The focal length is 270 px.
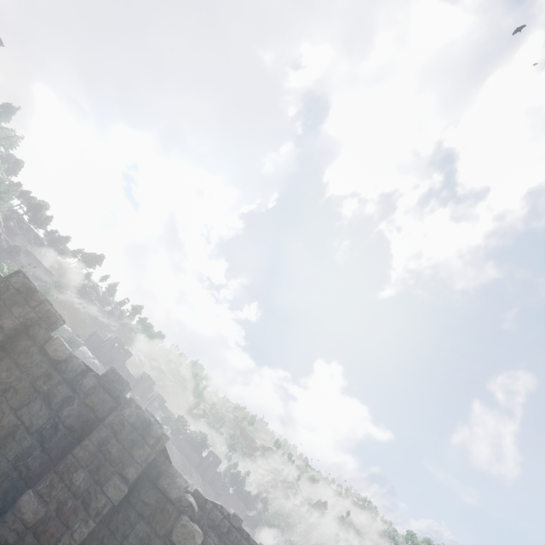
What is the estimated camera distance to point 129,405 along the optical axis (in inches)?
238

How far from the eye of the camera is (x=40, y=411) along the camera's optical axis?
19.1 feet

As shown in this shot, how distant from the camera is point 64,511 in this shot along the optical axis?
494 cm

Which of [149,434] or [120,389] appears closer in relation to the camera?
[149,434]

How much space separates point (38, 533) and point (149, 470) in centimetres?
183

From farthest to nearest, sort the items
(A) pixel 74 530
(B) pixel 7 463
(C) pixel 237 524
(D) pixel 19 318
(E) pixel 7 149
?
1. (E) pixel 7 149
2. (C) pixel 237 524
3. (D) pixel 19 318
4. (B) pixel 7 463
5. (A) pixel 74 530

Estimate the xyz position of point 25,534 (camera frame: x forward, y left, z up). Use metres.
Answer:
(4.66, 4.22, -4.48)

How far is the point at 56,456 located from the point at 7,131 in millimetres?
102207

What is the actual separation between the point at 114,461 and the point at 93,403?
4.58 ft

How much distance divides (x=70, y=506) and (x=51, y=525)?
33 centimetres

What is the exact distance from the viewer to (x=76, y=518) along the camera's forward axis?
4941mm

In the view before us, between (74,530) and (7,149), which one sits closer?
(74,530)

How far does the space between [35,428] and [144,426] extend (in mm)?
2153

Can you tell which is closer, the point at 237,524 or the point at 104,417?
the point at 104,417

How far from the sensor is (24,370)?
6102mm

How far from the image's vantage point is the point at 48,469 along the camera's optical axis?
542 centimetres

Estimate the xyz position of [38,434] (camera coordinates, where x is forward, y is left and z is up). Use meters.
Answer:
(5.64, 4.84, -3.36)

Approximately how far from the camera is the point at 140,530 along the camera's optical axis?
5.41m

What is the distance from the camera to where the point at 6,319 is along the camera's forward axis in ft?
20.1

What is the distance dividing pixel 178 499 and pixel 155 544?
0.75 m

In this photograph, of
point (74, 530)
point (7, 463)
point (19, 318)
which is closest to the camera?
point (74, 530)

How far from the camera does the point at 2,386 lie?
5844 millimetres

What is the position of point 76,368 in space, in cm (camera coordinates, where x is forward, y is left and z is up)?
(642, 463, -226)
